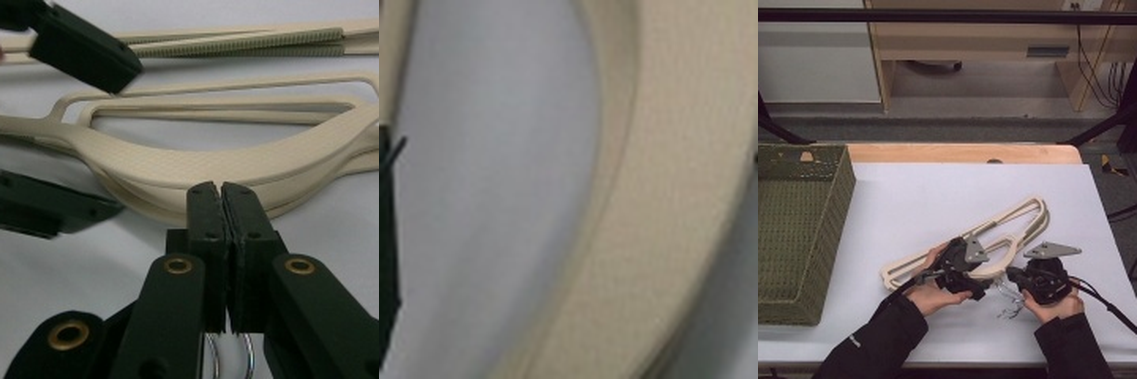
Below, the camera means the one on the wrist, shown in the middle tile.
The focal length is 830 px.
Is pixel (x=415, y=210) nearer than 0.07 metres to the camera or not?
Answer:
nope
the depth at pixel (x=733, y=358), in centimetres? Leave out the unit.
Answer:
14.0
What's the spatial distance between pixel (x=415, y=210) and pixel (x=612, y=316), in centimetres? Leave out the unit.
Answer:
5.8
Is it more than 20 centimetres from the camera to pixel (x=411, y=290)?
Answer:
nope
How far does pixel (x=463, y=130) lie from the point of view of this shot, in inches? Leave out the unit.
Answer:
6.3
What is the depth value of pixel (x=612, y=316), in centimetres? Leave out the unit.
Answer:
10.9
